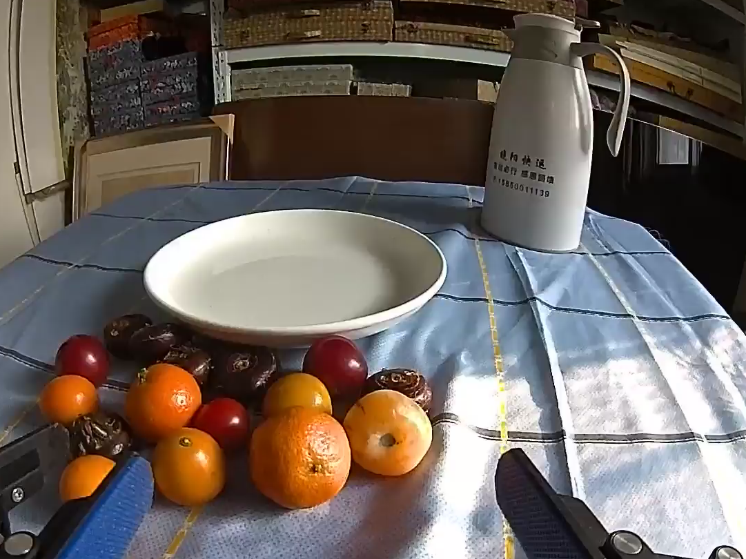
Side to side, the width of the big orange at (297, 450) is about 4.4 centimeters.
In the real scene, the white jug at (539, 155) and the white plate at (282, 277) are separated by 32.0 centimeters, point to point.
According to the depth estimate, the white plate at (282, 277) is 38.1 centimeters from the camera.
